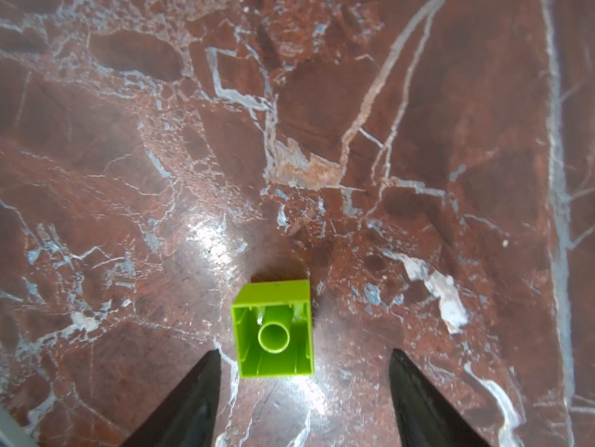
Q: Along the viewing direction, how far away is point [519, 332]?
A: 122 mm
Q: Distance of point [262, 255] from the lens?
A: 122 mm
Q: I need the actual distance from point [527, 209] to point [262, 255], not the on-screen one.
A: 124 mm
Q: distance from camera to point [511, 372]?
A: 127 mm
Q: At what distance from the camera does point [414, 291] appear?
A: 121 mm
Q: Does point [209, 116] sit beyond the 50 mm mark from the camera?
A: Yes
